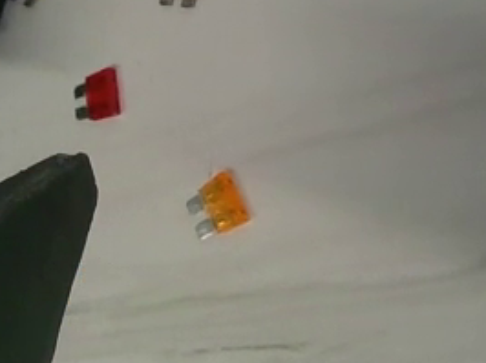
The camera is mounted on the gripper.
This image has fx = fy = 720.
[request] I'm wondering how far the red fuse at column 99, row 90 is from the tiny orange fuse at column 221, row 201. [metres]
[reply] Measured point to point, the tiny orange fuse at column 221, row 201 and the red fuse at column 99, row 90 are 0.068 m apart.
[request] Looking at the tiny orange fuse at column 221, row 201, how wide is it, in metres?
[reply] The span of the tiny orange fuse at column 221, row 201 from edge to edge is 0.018 m.
